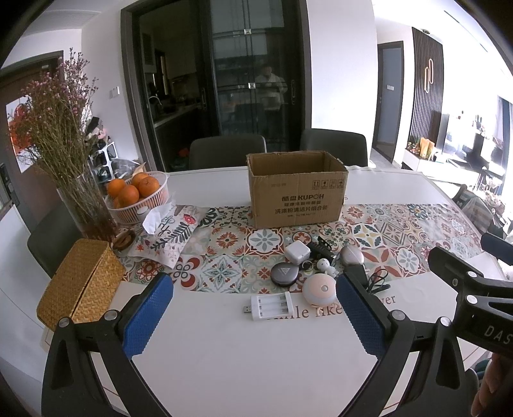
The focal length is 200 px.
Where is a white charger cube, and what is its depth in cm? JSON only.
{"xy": [296, 252], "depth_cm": 40.7}
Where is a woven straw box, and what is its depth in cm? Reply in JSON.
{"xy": [98, 272], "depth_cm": 31.6}
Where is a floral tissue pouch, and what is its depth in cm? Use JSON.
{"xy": [163, 246], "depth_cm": 40.5}
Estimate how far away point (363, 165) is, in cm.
90.9
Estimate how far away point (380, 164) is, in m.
2.573
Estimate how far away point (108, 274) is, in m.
0.347
